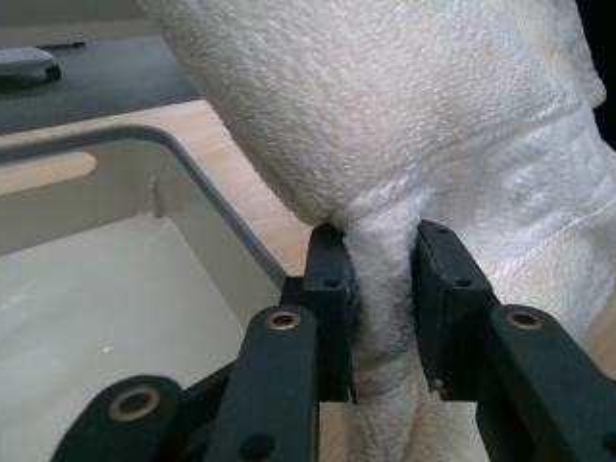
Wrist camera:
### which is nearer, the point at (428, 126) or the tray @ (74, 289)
point at (428, 126)

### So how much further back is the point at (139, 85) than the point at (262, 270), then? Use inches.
59.4

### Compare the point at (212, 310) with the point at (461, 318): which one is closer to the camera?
point at (461, 318)

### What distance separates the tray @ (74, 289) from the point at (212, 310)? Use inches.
4.1

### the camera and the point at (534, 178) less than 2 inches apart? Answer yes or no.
No

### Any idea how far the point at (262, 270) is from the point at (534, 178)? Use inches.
6.7

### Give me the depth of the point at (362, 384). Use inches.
3.5

